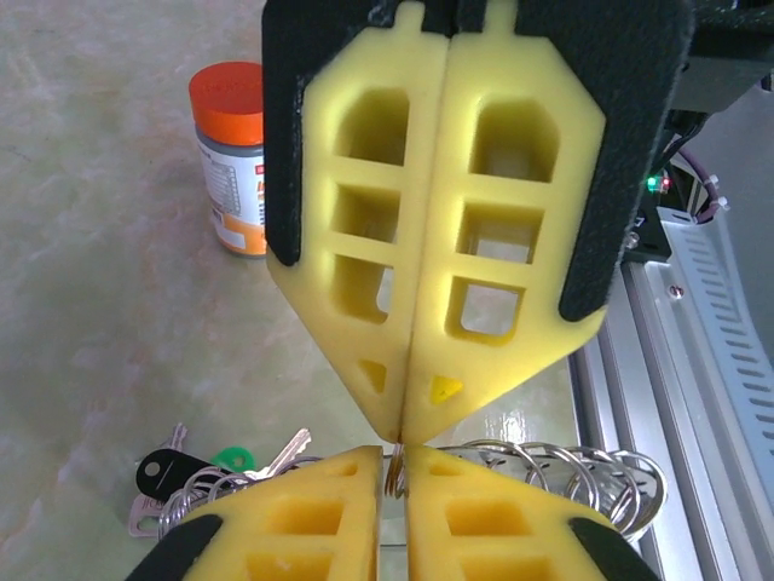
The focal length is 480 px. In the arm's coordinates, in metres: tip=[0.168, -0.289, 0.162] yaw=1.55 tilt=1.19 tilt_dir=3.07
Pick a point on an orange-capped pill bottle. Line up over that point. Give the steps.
Orange-capped pill bottle: pixel (230, 157)
Spot straight below the gripper: (392, 438)
Offset right in the image ≈ -0.081 m
Offset up in the image ≈ 0.173 m
Image right, in the arm's axes = (cos(yaw), sin(yaw)) = (cos(1.55), sin(1.55)) = (0.021, 1.000)
Image up, in the arm's axes = (-sin(yaw), cos(yaw)) = (-1.000, 0.021)
Move = offset right × image right + offset up × image up = -0.081 × (0.021, 1.000) + 0.173 × (-1.000, 0.021) = (-0.175, -0.077) m
New position = tip + move = (0.168, -0.289) + (-0.175, -0.077) = (-0.007, -0.366) m
Distance to move = √((-0.175)² + (-0.077)²) = 0.191 m
Lined up already (within 0.02 m)? 0.191 ≥ 0.02, so no
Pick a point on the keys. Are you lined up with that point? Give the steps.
Keys: pixel (182, 472)
Spot straight below the gripper: (392, 438)
Offset right in the image ≈ -0.083 m
Offset up in the image ≈ 0.033 m (measured parallel to the ground, though from here the point appears below the landing spot)
Image right, in the arm's axes = (cos(yaw), sin(yaw)) = (cos(1.55), sin(1.55)) = (0.021, 1.000)
Image up, in the arm's axes = (-sin(yaw), cos(yaw)) = (-1.000, 0.021)
Move = offset right × image right + offset up × image up = -0.083 × (0.021, 1.000) + 0.033 × (-1.000, 0.021) = (-0.035, -0.082) m
New position = tip + move = (0.168, -0.289) + (-0.035, -0.082) = (0.133, -0.371) m
Distance to move = √((-0.035)² + (-0.082)²) = 0.089 m
Lined up (within 0.02 m)? 0.089 ≥ 0.02, so no
